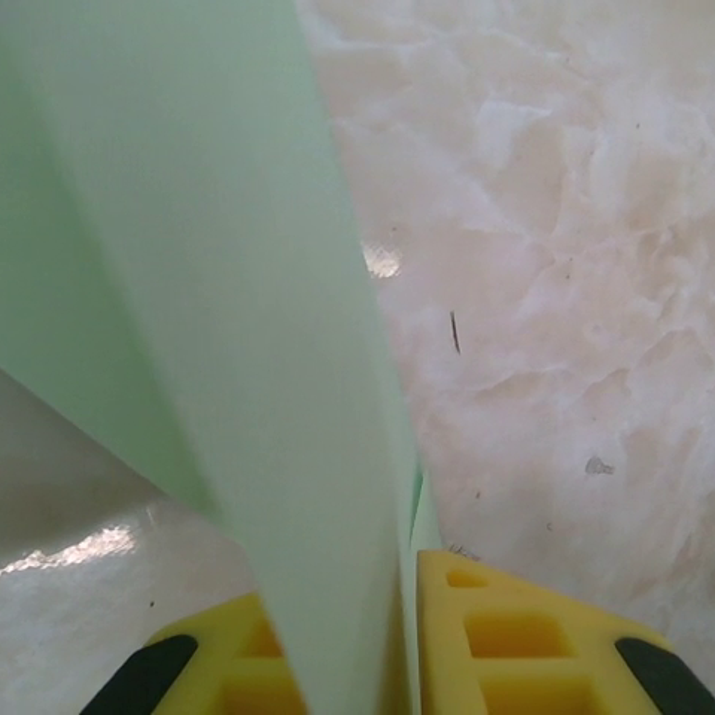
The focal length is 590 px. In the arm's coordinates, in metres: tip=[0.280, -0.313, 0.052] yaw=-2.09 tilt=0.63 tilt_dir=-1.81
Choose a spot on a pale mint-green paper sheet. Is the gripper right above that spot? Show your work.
Pale mint-green paper sheet: pixel (201, 204)
Going straight down, the gripper lands at: (309, 488)
Error right in the image ≈ -0.017 m
Error up in the image ≈ 0.057 m
Image right, in the arm's axes = (cos(yaw), sin(yaw)) = (cos(-2.09), sin(-2.09)) = (-0.496, -0.868)
Image up, in the arm's axes = (-sin(yaw), cos(yaw)) = (0.868, -0.496)
Move = error right × image right + error up × image up = -0.017 × (-0.496, -0.868) + 0.057 × (0.868, -0.496) = (0.058, -0.014) m
Target = tip + move = (0.280, -0.313) + (0.058, -0.014) = (0.338, -0.327) m
Distance to move = √(0.058² + (-0.014)²) = 0.060 m
Lined up (within 0.02 m)? 0.060 ≥ 0.02, so no
